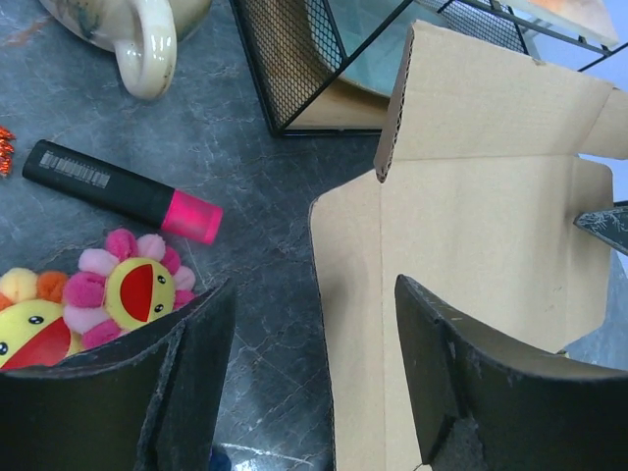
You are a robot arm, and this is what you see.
the pink highlighter at pixel (57, 167) grasp width ... 2.4 cm.
the pink highlighter at pixel (57, 167) camera distance ... 20.3 cm.
